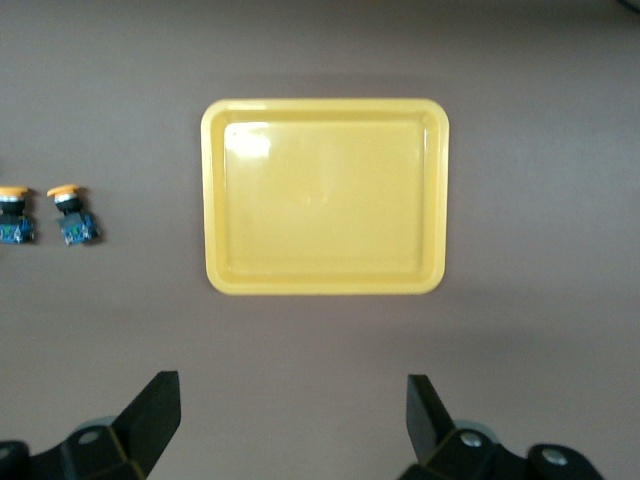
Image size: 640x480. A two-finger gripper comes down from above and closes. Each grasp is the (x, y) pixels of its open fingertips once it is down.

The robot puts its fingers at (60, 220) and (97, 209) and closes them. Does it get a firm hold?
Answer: Yes

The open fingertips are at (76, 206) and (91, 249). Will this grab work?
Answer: No

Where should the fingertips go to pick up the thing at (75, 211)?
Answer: [[58, 216], [104, 215]]

